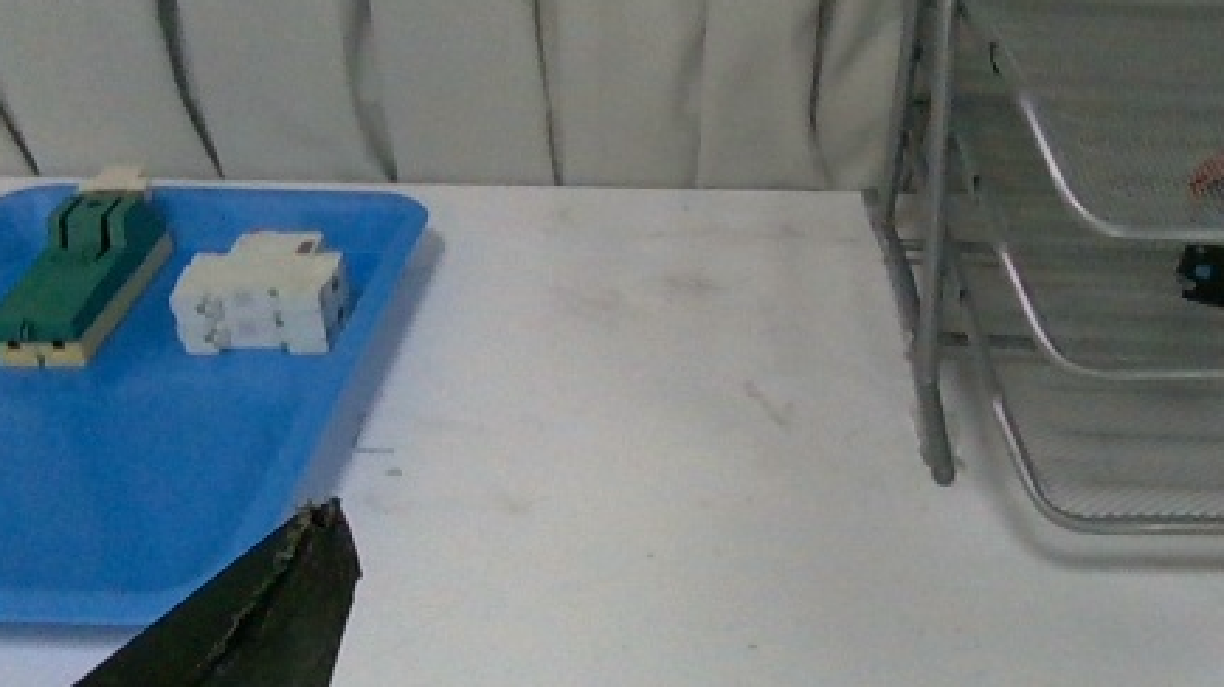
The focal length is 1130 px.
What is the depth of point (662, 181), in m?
0.743
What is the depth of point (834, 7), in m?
0.671
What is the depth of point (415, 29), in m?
0.678
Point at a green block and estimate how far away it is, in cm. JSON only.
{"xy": [80, 277], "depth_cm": 57.6}
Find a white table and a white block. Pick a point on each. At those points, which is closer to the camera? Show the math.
White table: pixel (637, 519), depth ≈ 47.5 cm
White block: pixel (257, 294), depth ≈ 55.6 cm
Depths: 47.5 < 55.6
Closer to the camera: white table
